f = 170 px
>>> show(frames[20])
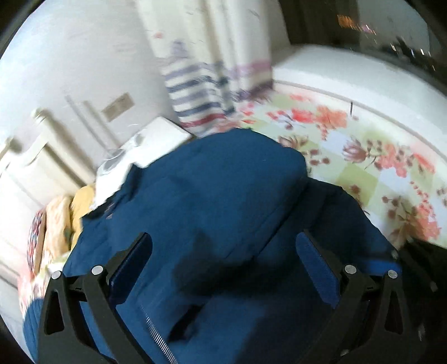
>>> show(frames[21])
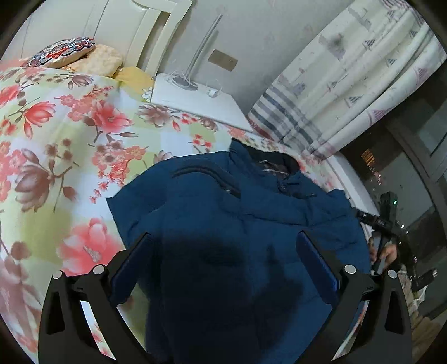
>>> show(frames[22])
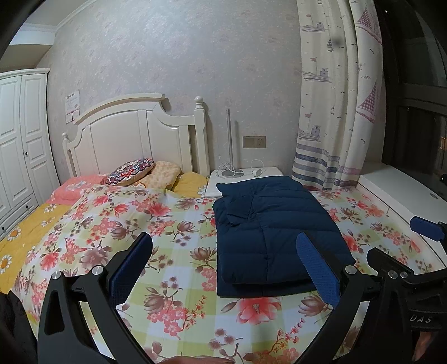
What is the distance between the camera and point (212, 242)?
411 millimeters
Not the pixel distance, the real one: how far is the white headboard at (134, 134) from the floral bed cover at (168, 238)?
1095 millimeters
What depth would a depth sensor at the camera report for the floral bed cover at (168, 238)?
428 millimeters
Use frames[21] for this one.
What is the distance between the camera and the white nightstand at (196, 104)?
733 millimeters
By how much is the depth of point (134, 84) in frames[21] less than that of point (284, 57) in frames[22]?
358 millimeters
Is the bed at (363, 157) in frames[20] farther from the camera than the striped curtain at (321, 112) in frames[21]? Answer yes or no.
no
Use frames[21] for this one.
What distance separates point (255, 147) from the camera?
419 millimeters
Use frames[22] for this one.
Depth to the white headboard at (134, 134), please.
1193 millimeters
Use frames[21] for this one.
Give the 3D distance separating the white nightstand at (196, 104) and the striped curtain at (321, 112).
611 millimeters
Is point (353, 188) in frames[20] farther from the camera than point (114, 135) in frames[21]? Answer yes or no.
no
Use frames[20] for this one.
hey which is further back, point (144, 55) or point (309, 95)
point (144, 55)
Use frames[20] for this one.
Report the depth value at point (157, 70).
748 millimeters
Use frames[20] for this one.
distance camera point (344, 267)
62 millimeters
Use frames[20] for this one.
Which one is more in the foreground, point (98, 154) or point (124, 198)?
point (124, 198)
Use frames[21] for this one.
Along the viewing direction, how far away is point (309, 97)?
774 millimeters
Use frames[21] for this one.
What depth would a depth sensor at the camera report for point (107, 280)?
58 millimeters
